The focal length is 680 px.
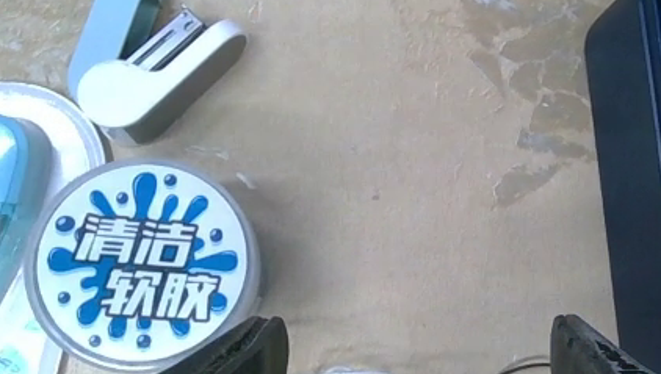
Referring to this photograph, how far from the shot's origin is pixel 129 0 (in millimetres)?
273

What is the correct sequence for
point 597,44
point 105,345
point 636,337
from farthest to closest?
point 597,44 → point 636,337 → point 105,345

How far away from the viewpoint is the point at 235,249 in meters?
0.210

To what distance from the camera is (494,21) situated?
0.304 metres

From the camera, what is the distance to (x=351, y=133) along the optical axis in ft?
0.956

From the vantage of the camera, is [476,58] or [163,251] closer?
[163,251]

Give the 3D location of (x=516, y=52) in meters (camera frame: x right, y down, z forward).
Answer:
(0.085, -0.062, 0.302)

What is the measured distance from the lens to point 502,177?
0.954ft

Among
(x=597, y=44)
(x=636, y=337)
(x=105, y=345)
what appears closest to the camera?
(x=105, y=345)

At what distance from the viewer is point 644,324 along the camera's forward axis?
253 mm

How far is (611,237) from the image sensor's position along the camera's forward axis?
0.920ft

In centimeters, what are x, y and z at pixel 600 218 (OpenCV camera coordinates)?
(12.2, 1.4, 28.9)

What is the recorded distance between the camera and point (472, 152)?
292mm

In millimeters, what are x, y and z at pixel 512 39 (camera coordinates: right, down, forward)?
(84, -68, 303)

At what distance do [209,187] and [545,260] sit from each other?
0.151 meters

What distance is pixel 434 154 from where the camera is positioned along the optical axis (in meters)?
0.291

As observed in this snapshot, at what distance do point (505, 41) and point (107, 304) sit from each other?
0.200 meters

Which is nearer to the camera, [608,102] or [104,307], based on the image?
[104,307]

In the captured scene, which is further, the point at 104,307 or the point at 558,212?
the point at 558,212

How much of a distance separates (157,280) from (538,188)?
166mm

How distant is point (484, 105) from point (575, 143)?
45 mm

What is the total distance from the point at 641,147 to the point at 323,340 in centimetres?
14.9
